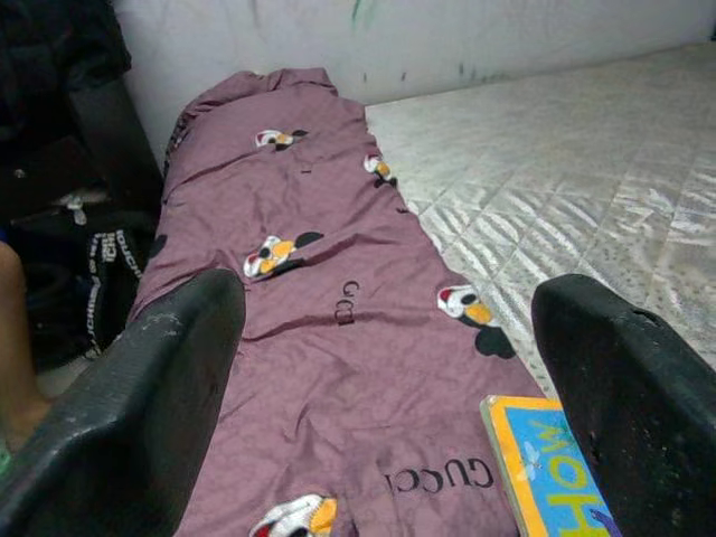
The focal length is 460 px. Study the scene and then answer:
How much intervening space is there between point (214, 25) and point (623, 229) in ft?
3.643

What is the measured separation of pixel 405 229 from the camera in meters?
0.721

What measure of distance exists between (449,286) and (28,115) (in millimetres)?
885

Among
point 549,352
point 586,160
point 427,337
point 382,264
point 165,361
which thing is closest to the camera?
point 165,361

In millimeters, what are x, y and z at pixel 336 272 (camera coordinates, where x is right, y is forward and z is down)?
(-37, 669, 7)

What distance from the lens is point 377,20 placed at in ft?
4.221

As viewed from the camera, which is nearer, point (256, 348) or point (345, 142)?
point (256, 348)

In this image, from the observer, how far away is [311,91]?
1232 millimetres

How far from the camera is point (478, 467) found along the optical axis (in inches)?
14.97

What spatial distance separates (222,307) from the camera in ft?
0.292

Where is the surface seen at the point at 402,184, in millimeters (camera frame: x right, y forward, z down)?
(83, 930, -171)

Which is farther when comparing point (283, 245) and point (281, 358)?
point (283, 245)

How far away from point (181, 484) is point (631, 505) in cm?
6.8

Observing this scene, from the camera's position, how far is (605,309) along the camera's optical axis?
7.7 centimetres

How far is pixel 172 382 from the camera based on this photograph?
65 mm

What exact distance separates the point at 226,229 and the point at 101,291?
42.6cm

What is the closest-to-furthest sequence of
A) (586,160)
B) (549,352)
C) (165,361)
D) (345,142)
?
(165,361) → (549,352) → (586,160) → (345,142)

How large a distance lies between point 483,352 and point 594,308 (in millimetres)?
458

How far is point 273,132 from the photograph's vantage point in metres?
1.126

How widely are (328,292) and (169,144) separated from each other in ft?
2.861

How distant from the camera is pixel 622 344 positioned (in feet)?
0.225

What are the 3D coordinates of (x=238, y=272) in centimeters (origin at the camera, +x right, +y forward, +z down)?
(-19.1, 71.4, 0.7)
